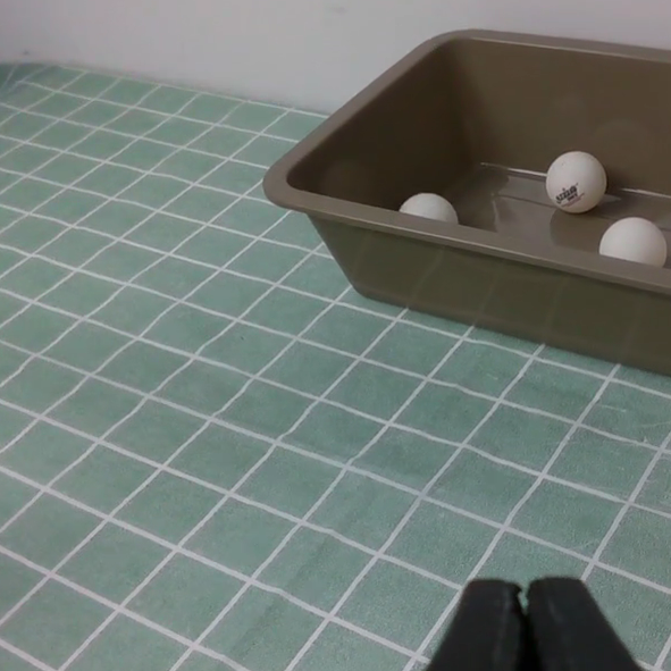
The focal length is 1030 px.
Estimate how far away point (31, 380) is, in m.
0.640
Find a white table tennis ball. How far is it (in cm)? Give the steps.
Position in the image: (576, 182)
Opposite edges: (554, 160), (597, 204)
Size in pixels = √((597 - 554)² + (204 - 160)²) = 62 px
Physical size ≈ 4.1 cm
Depth = focal length · physical size / size in pixels = 1030 · 4.1 / 62 = 68.1 cm
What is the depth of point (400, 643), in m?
0.465
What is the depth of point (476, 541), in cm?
50.5
